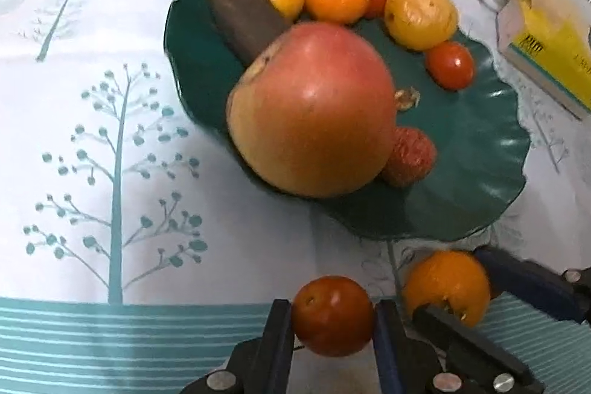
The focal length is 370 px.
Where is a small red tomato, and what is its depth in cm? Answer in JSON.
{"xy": [331, 317], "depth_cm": 11.4}
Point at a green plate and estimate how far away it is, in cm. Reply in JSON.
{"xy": [482, 142], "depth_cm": 23.1}
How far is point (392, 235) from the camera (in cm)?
15.6
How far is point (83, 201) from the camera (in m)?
0.137
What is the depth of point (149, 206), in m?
0.148
